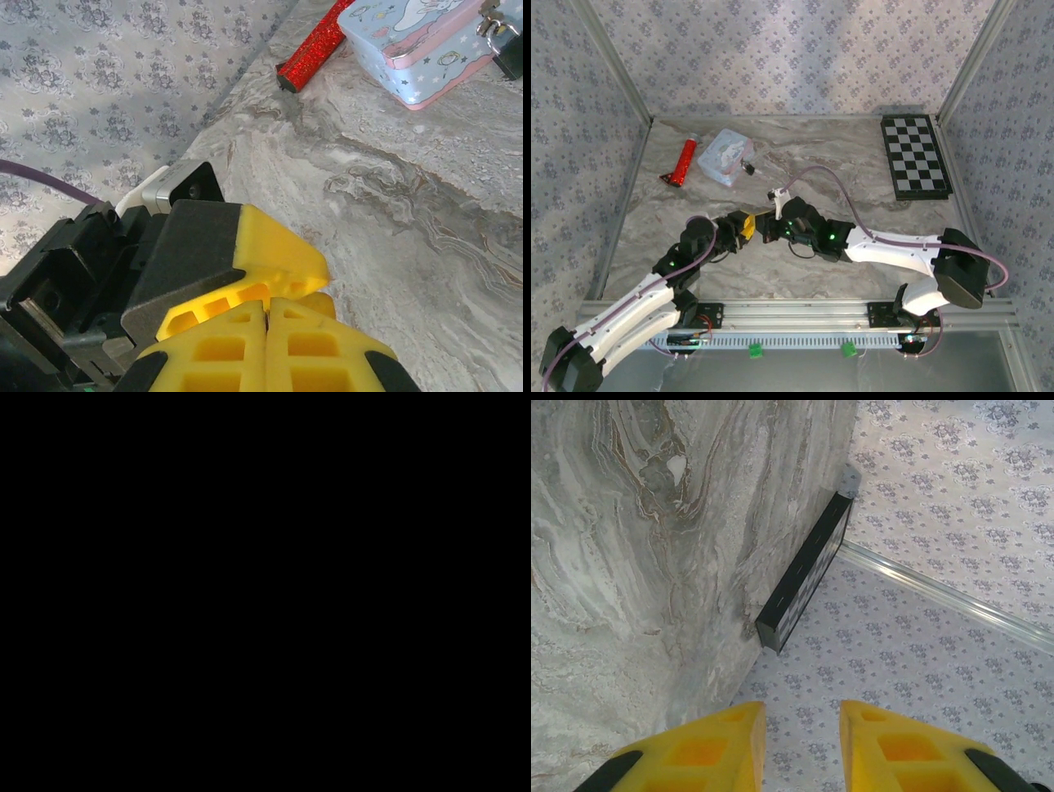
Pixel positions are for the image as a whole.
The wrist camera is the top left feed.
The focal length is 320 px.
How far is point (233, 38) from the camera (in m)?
0.603
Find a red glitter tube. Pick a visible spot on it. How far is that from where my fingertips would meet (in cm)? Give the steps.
Where the fingertips would meet: at (266, 317), depth ≈ 9.3 cm
Red glitter tube: at (315, 49), depth ≈ 43.5 cm
Ahead = object depth − fingertip depth = 43.5 − 9.3 = 34.2 cm
Right of the fingertips ≈ 7.1 cm
Down from the fingertips ≈ -23.7 cm
Distance = √(ahead² + right² + down²) = √(34.2² + 7.1² + (-23.7)²) = 42.2 cm
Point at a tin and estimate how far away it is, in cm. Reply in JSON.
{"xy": [412, 40], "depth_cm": 28.0}
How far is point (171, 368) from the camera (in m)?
0.059
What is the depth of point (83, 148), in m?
0.507
